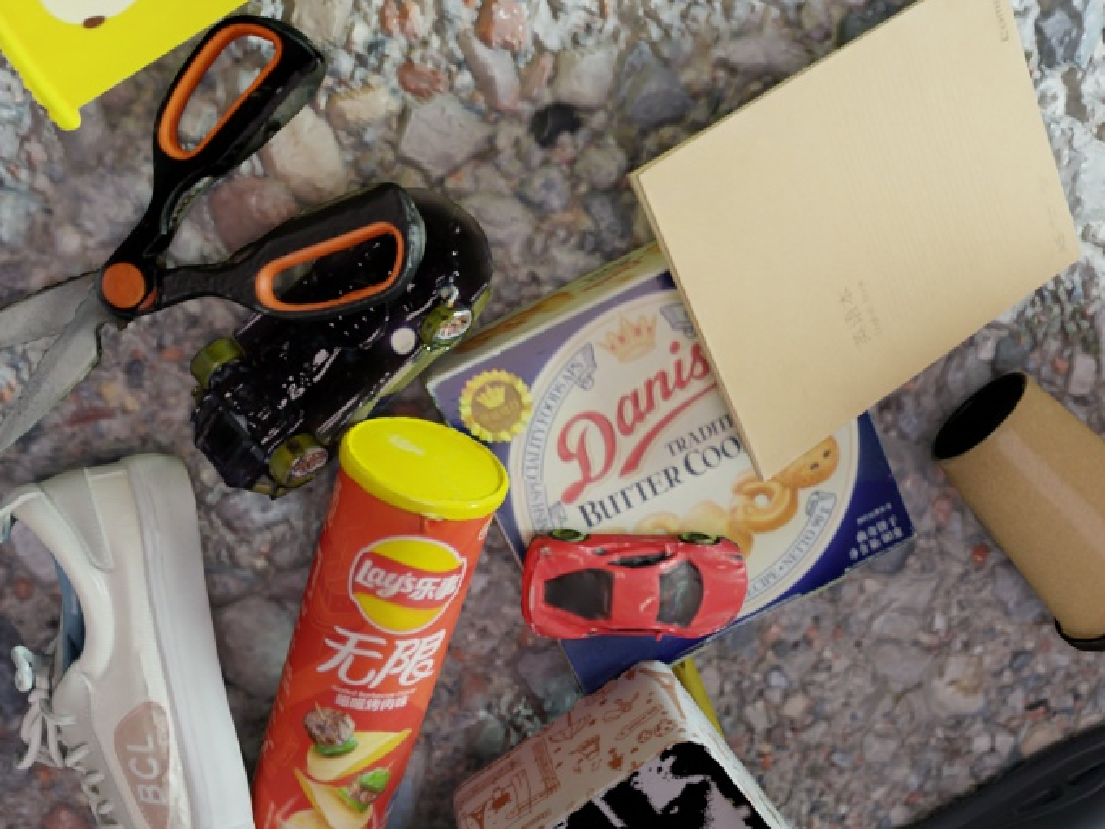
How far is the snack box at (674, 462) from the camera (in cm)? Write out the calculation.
Edge pixels: (541, 635), (884, 458)
Real size ≈ 18.2 cm
Apparent size = √((884 − 541)² + (635 − 458)²) = 386 px
Focal length ≈ 1490 px
Depth = focal length × real size ÷ apparent size = 1490 × 18.2 ÷ 386 = 70.3 cm
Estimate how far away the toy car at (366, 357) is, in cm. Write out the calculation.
Edge pixels: (201, 453), (485, 233)
Real size ≈ 15.6 cm
Apparent size = √((485 − 201)² + (453 − 233)²) = 359 px
Depth = focal length × real size ÷ apparent size = 1490 × 15.6 ÷ 359 = 64.7 cm
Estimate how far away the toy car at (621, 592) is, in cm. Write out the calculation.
Edge pixels: (521, 585), (747, 585)
Real size ≈ 10.3 cm
Apparent size = 747 − 521 = 226 px
Depth = focal length × real size ÷ apparent size = 1490 × 10.3 ÷ 226 = 67.9 cm
